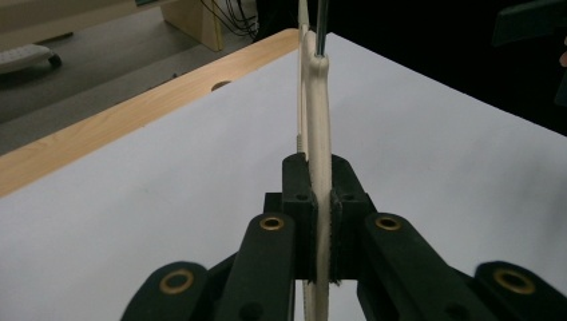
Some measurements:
| camera range to point (68, 23) | 44.1 inches |
| camera range to point (78, 211) | 11.7 inches |
| camera range to point (147, 242) | 11.0 inches |
| camera range to point (96, 150) | 13.9 inches |
| camera range to point (173, 150) | 14.1 inches |
| camera range to point (286, 153) | 14.2 inches |
